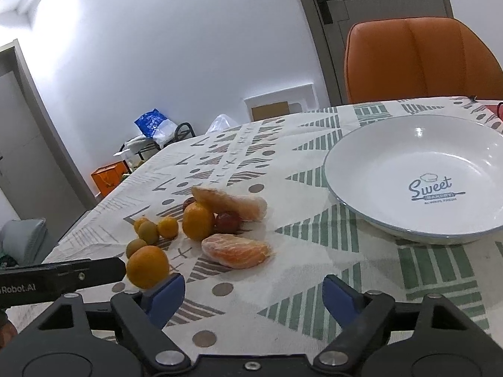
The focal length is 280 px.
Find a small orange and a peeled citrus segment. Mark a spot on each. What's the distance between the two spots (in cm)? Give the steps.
Small orange: at (148, 267), depth: about 23.3 cm
Peeled citrus segment: at (237, 253), depth: about 22.4 cm
Gap in the image plane: about 8.2 cm
Depth gap = 23.3 - 22.4 = 0.9 cm
Total distance = sqrt(gap in the image plane^2 + depth gap^2) = sqrt(8.2^2 + 0.9^2) = 8.2 cm
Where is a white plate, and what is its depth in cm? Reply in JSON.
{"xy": [442, 179], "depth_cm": 22.6}
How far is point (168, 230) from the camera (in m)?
0.30
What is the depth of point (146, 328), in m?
0.07
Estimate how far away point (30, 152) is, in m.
2.01
